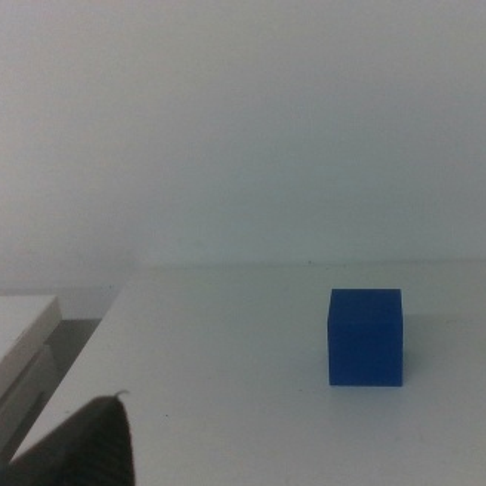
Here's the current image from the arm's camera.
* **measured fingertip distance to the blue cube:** 0.319 m
